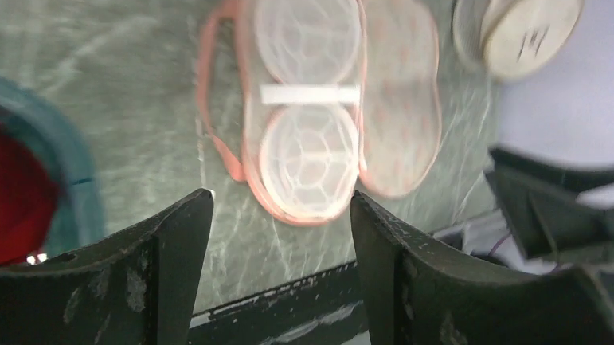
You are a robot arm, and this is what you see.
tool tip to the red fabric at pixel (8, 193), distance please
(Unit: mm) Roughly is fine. 198 mm.
